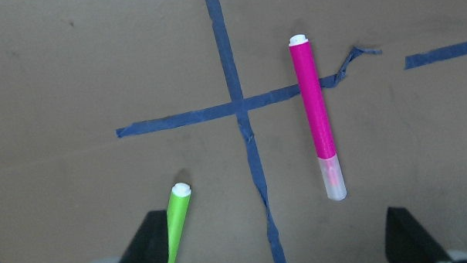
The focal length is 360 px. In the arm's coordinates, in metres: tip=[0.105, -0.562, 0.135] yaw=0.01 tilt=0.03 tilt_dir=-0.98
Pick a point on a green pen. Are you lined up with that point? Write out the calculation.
Green pen: pixel (181, 192)
Spot straight below the gripper: (261, 142)
Error right in the picture ≈ -0.065 m
Error up in the picture ≈ -0.037 m
Picture right, in the arm's axes = (cos(yaw), sin(yaw)) = (cos(0.01), sin(0.01)) = (1.000, 0.010)
Picture up, in the arm's axes = (-sin(yaw), cos(yaw)) = (-0.010, 1.000)
Move = error right × picture right + error up × picture up = -0.065 × (1.000, 0.010) + (-0.037) × (-0.010, 1.000) = (-0.065, -0.038) m
New position = tip + move = (0.105, -0.562) + (-0.065, -0.038) = (0.040, -0.600) m
Distance to move = √((-0.065)² + (-0.038)²) = 0.075 m
Lined up (within 0.02 m)? 0.075 ≥ 0.02, so no
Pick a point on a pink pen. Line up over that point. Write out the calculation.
Pink pen: pixel (307, 76)
Spot straight below the gripper: (261, 142)
Error right in the picture ≈ 0.036 m
Error up in the picture ≈ 0.054 m
Picture right, in the arm's axes = (cos(yaw), sin(yaw)) = (cos(0.01), sin(0.01)) = (1.000, 0.010)
Picture up, in the arm's axes = (-sin(yaw), cos(yaw)) = (-0.010, 1.000)
Move = error right × picture right + error up × picture up = 0.036 × (1.000, 0.010) + 0.054 × (-0.010, 1.000) = (0.035, 0.054) m
New position = tip + move = (0.105, -0.562) + (0.035, 0.054) = (0.140, -0.508) m
Distance to move = √(0.035² + 0.054²) = 0.064 m
Lined up before the move (within 0.02 m)? 0.064 ≥ 0.02, so no
